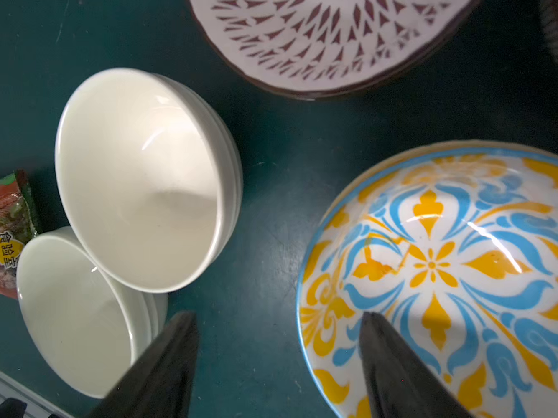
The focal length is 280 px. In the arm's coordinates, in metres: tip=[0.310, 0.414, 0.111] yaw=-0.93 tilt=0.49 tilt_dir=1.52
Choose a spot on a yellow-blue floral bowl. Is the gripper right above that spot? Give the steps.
Yellow-blue floral bowl: pixel (504, 255)
Going straight down, the gripper lands at: (298, 277)
Gap right in the picture ~ 0.089 m
Gap up in the picture ~ 0.007 m
Picture right, in the arm's axes = (cos(yaw), sin(yaw)) = (cos(-0.93), sin(-0.93)) = (0.598, -0.802)
Picture up, in the arm's axes = (-sin(yaw), cos(yaw)) = (0.802, 0.598)
Move = gap right * picture right + gap up * picture up = 0.089 * (0.598, -0.802) + 0.007 * (0.802, 0.598) = (0.059, -0.067) m
Target = tip + move = (0.310, 0.414) + (0.059, -0.067) = (0.369, 0.347) m
Distance to move = sqrt(0.059**2 + (-0.067)**2) = 0.089 m
Lined up (within 0.02 m)? 0.089 >= 0.02, so no
